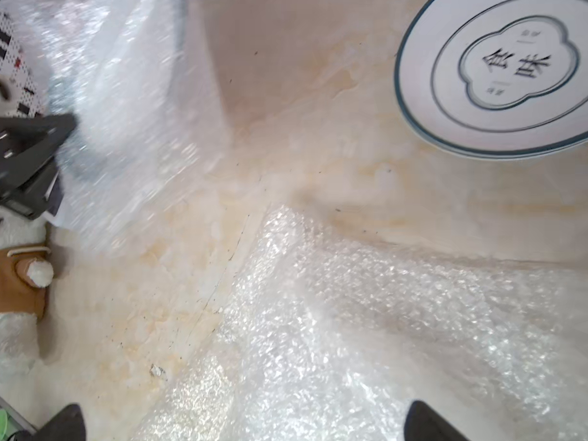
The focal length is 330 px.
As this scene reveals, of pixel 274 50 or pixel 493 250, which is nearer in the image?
pixel 493 250

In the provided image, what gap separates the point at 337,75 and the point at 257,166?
0.129 m

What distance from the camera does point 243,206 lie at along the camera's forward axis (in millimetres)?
389

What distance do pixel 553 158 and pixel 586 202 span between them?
0.124 ft

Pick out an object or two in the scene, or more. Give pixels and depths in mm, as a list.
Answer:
- unwrapped dinner plate [544,58]: 312 mm
- brown shirt [3,294]: 455 mm

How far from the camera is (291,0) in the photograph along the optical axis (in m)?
0.461

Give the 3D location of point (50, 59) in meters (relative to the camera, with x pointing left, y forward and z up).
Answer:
(0.229, 0.279, 0.142)

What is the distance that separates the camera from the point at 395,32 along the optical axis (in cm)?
38.1

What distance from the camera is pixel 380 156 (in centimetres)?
34.4

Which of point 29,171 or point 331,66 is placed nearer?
point 29,171

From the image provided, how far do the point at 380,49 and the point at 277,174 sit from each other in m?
0.162

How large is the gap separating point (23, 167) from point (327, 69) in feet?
1.098

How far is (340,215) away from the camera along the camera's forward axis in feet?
1.116

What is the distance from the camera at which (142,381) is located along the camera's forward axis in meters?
0.380

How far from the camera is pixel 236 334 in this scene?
0.344 meters

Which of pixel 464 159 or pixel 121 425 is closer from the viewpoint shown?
pixel 464 159

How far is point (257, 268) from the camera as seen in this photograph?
35.5 cm

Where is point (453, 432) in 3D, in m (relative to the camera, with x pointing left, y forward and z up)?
(-0.037, 0.082, -0.047)
